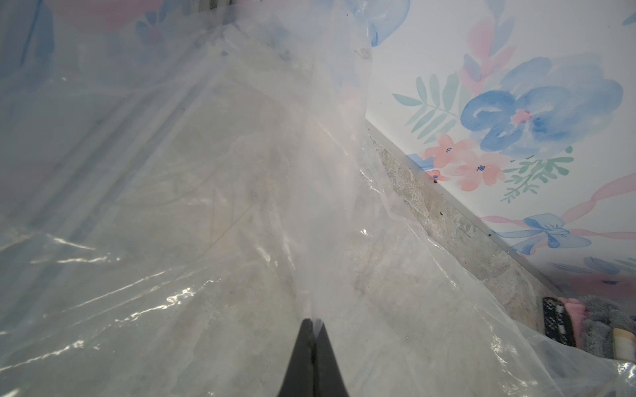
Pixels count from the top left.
Input: Distance between point column 524, row 144 and point column 412, row 284 please
I need it in cm.
Output: 25.1
Input: Please report the distance between the lens and point column 415, row 312. I need it in cm.
Output: 31.0
Input: How far back from the lens is point column 412, row 284 in cm?
Output: 31.9
Input: Need the farther of point column 561, row 212 and point column 517, row 65 from the camera.
Output: point column 561, row 212
Input: does the camera sit more than 36 cm from point column 396, row 372
Answer yes or no.
Output: no
Input: Based on this photo, what's the distance between point column 517, row 65 and point column 415, row 312 in cm?
Output: 31.0
Input: Which one's further back, point column 524, row 144 or point column 538, row 73?
Output: point column 524, row 144
